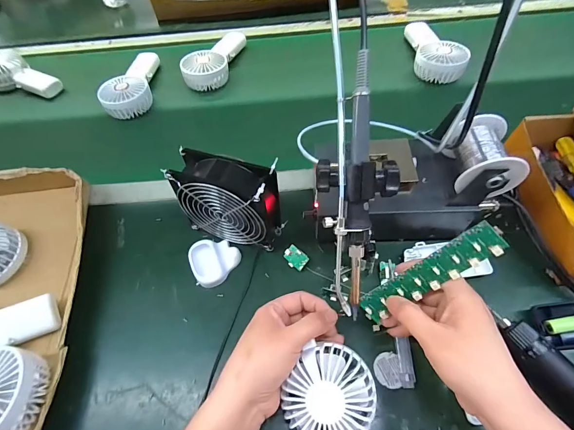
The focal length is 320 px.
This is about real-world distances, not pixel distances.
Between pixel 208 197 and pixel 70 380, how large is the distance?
0.252 metres

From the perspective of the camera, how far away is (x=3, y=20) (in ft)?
2.943

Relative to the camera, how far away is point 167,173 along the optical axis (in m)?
0.349

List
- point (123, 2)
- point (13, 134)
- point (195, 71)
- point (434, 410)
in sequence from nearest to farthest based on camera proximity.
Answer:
point (434, 410)
point (195, 71)
point (13, 134)
point (123, 2)

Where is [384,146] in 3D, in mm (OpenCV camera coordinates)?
(112, -80, 376)

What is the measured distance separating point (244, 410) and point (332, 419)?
0.253 ft

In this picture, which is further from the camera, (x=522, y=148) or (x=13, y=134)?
(x=13, y=134)

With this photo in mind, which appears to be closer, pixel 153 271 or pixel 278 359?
pixel 278 359

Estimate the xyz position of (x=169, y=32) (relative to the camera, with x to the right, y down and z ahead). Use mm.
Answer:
(-272, -422, 739)

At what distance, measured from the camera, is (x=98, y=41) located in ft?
2.404

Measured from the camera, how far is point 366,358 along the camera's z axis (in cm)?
34.6

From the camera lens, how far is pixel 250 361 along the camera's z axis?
27.1 cm

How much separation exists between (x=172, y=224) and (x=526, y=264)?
460mm

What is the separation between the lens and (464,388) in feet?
0.820

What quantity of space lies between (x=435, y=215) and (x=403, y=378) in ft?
0.609

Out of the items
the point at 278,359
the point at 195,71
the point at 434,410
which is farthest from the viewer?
the point at 195,71

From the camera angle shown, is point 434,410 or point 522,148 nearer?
point 434,410

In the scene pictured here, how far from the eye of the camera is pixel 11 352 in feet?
1.036

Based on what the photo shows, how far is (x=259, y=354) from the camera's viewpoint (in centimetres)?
27.4

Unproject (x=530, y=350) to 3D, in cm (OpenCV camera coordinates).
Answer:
(23.5, 13.1, 31.7)

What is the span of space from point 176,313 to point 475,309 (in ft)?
1.024

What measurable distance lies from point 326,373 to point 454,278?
141 millimetres

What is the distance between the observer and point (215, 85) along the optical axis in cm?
61.2
